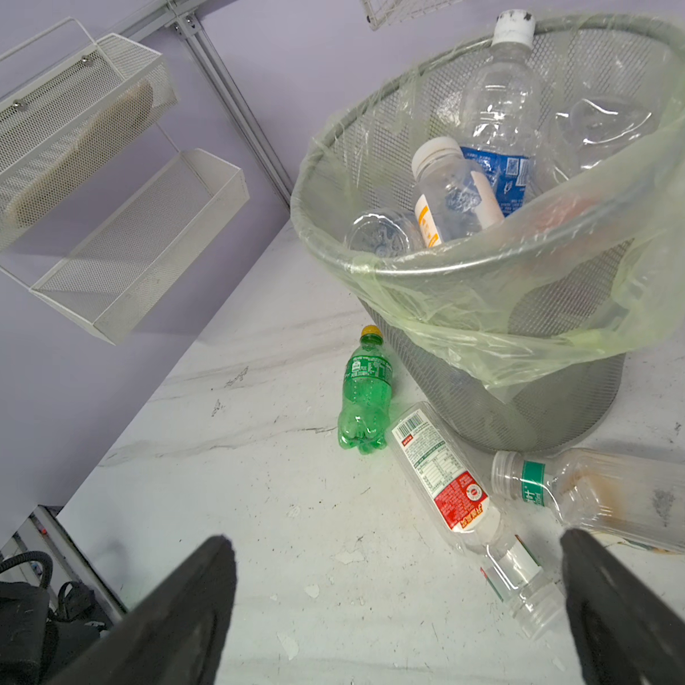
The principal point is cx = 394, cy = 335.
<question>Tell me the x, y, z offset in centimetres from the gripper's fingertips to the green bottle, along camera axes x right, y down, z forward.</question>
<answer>(-3.0, 0.8, 36.2)</answer>
